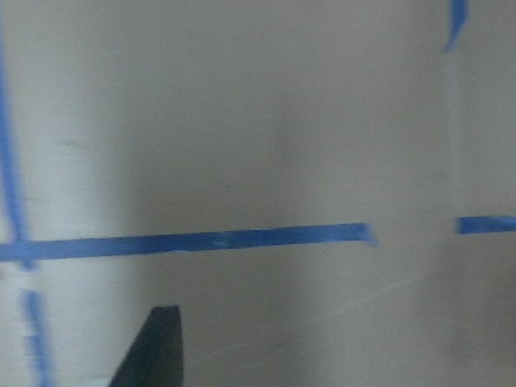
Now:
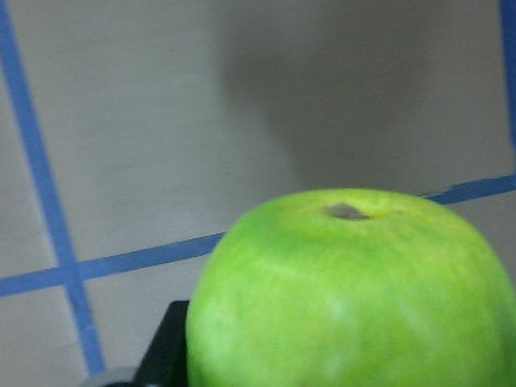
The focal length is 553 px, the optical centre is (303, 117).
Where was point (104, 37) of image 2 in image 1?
out of view
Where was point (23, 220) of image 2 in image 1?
out of view
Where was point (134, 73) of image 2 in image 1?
out of view
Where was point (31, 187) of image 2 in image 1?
out of view
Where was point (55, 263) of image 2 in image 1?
out of view
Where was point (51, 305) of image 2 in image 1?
out of view
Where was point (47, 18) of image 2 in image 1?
out of view
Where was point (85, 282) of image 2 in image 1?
out of view
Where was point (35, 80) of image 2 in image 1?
out of view
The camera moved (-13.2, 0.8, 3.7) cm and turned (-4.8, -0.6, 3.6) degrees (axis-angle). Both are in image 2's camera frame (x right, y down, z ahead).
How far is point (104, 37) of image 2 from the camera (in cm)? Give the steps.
Same point in image 1: out of view, so can't triangulate
Estimated depth ~ 25.5 cm
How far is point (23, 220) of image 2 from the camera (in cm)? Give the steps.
Same point in image 1: out of view, so can't triangulate
Estimated depth ~ 27.1 cm
